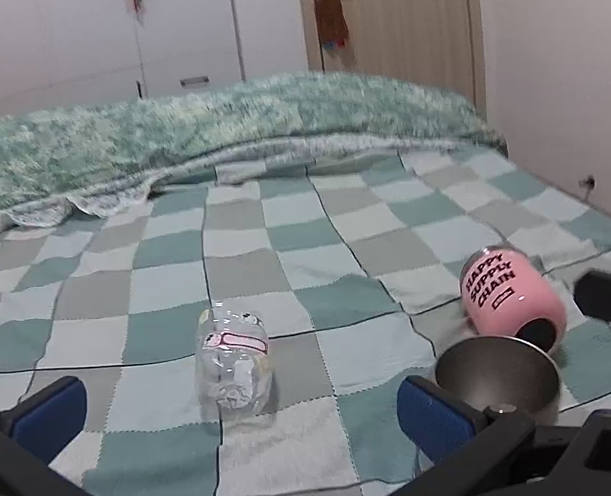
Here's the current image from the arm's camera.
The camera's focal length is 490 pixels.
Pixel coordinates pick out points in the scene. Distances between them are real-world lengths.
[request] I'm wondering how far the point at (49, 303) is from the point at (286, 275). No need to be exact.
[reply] 312 mm
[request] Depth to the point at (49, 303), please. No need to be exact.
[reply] 572 mm
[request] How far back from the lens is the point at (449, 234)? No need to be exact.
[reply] 666 mm
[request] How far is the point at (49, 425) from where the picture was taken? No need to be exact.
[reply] 108 mm
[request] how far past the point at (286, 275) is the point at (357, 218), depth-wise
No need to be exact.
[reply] 148 mm
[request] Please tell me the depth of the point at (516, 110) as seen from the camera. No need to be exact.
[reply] 2164 mm
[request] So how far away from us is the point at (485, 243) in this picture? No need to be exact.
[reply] 621 mm
